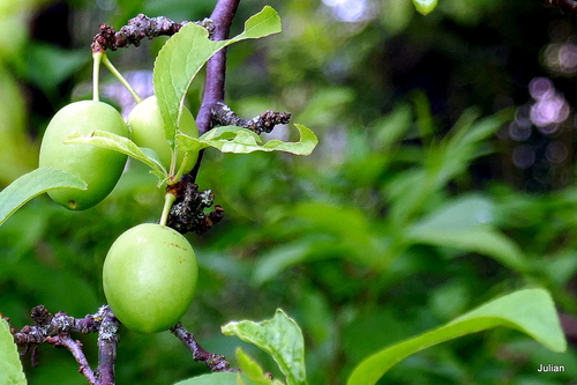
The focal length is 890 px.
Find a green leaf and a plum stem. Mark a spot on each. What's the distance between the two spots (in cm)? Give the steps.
Green leaf: pixel (247, 141), depth ~ 23.4 cm
Plum stem: pixel (96, 74), depth ~ 26.8 cm
Offset in the image plane ~ 5.2 cm
Depth offset = 26.8 - 23.4 = 3.4 cm
Straight-line distance = sqrt(offset in the image plane**2 + depth offset**2) = sqrt(5.2**2 + 3.4**2) = 6.2 cm
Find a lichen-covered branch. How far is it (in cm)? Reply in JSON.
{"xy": [139, 31], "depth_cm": 26.9}
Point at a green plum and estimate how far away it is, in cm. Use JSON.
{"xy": [150, 278], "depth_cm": 23.8}
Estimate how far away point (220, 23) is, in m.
0.276
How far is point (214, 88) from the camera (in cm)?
27.0
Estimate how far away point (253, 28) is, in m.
0.255
